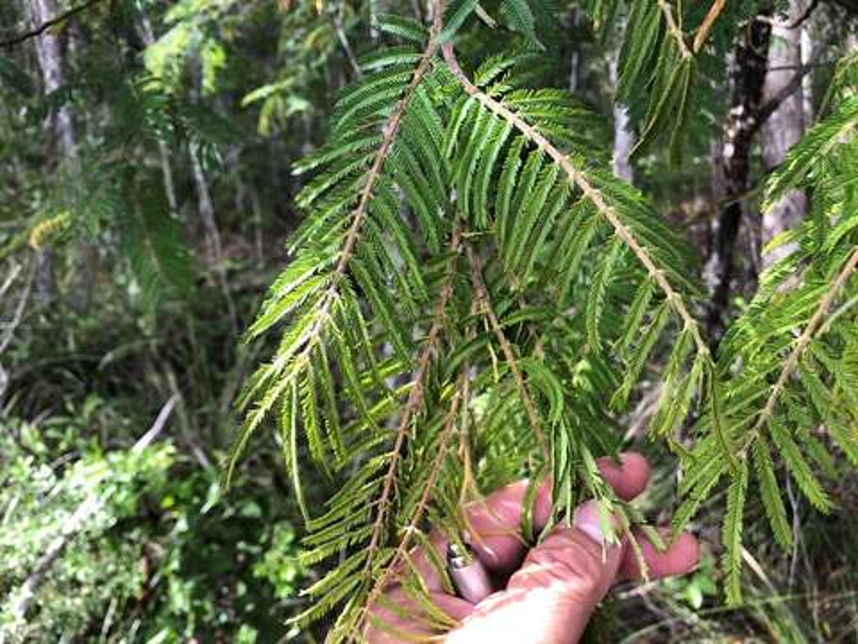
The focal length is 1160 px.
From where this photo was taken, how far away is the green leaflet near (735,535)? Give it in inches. That's 14.8 inches.
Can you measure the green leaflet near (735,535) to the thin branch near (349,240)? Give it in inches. ~6.2 inches
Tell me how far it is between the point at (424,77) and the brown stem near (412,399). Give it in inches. Roughly 4.4 inches.
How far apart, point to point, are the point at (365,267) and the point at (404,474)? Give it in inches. About 3.2 inches apart.
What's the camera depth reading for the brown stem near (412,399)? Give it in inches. About 16.2 inches.
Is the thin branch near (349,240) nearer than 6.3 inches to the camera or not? No
